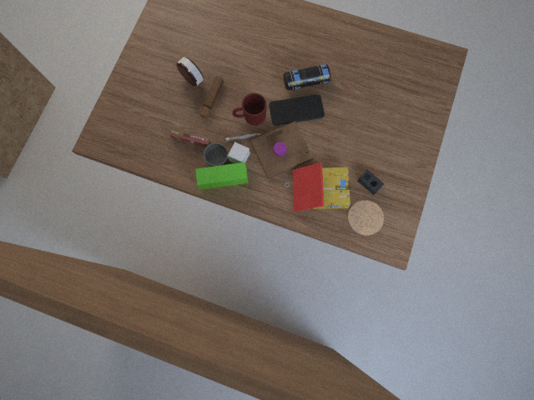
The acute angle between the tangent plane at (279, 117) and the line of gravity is 90 deg.
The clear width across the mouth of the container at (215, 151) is 2.5 in.
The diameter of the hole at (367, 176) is 0.7 in.
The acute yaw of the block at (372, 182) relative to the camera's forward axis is 43 deg.
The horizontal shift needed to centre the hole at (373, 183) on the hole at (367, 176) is 1.0 in.
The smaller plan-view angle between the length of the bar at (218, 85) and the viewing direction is 24 deg.
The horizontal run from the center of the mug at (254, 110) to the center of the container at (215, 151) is 6.8 in.
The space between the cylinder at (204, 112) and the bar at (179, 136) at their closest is 2.8 in.
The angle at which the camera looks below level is 76 deg.
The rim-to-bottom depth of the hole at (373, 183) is 0.5 in.
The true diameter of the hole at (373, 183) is 0.7 in.
